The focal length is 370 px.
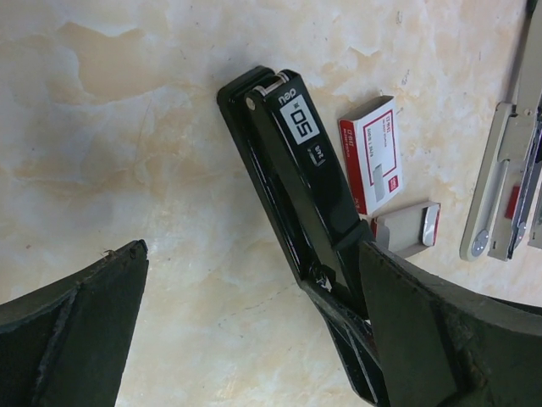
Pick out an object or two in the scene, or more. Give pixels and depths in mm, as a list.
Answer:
- staples (408, 227): 301 mm
- black stapler (300, 165): 167 mm

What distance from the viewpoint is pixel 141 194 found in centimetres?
16.6

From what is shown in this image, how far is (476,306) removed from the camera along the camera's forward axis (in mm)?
86

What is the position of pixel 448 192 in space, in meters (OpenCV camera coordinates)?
(0.153, -0.009, 0.324)

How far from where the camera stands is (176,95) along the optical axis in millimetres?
163

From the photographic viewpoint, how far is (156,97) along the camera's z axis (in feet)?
0.517

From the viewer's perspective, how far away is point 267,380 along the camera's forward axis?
0.836 ft

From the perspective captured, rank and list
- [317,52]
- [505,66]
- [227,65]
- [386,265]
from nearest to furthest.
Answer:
[386,265] < [227,65] < [317,52] < [505,66]

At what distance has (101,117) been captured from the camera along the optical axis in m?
0.147

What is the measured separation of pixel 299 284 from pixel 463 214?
20.8 cm

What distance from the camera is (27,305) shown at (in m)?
0.080

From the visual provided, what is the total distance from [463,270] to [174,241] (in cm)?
32.5

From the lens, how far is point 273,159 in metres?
0.181

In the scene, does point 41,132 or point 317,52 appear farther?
point 317,52

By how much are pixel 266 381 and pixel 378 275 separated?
16.6 cm

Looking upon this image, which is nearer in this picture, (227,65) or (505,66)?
(227,65)

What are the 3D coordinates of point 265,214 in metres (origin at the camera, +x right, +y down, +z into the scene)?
(-0.004, 0.007, 0.212)

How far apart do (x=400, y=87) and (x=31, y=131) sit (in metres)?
0.217
